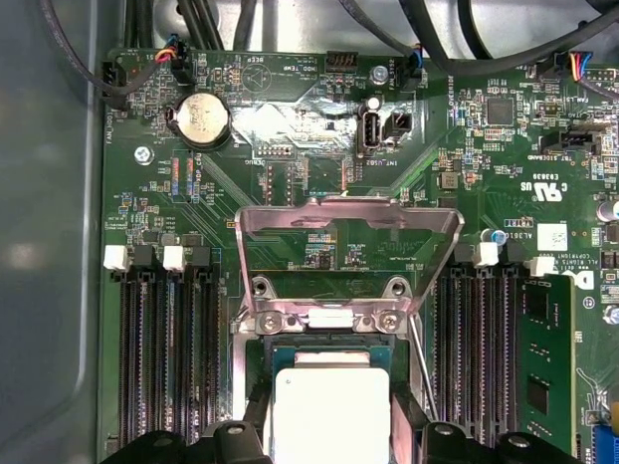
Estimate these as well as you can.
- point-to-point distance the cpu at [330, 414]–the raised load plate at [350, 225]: 7.2 centimeters.
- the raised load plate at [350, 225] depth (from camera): 16.2 centimeters.
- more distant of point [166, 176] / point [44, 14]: Point [166, 176].
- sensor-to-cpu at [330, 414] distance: 13.8 centimeters.
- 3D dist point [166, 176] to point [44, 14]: 6.3 centimeters.
